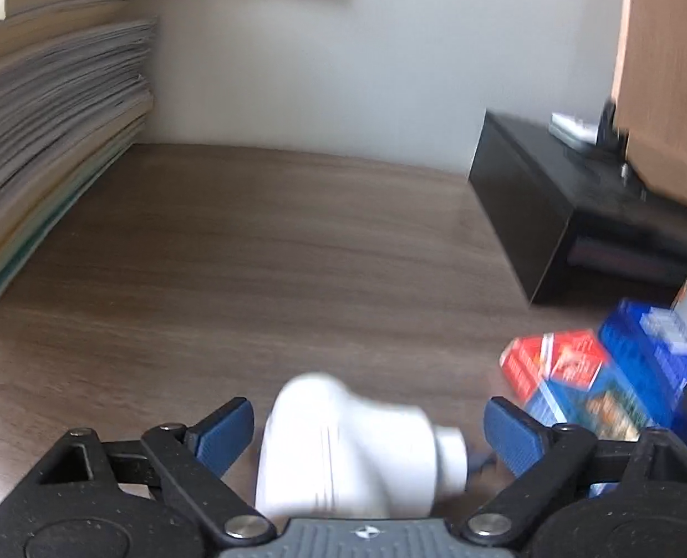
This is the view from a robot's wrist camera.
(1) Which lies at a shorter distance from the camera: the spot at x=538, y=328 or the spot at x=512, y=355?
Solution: spot at x=512, y=355
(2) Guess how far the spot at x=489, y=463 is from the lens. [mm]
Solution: 158
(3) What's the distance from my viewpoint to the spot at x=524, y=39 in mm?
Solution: 329
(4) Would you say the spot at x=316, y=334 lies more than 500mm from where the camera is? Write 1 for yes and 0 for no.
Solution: 0
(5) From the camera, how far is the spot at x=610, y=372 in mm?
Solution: 183
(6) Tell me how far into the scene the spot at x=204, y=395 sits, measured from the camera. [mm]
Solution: 172
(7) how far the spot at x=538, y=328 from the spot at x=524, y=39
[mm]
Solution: 290
